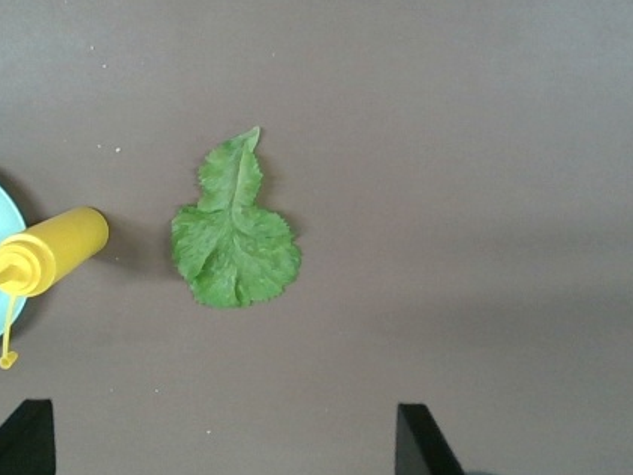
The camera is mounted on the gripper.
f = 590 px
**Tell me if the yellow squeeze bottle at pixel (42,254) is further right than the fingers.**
no

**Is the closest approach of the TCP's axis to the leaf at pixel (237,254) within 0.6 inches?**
no

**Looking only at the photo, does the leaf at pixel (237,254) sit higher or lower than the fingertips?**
higher

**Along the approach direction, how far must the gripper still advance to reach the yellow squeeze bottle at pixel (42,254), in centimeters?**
25.3 centimeters

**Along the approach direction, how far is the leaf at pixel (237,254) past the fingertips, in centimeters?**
38.3 centimeters

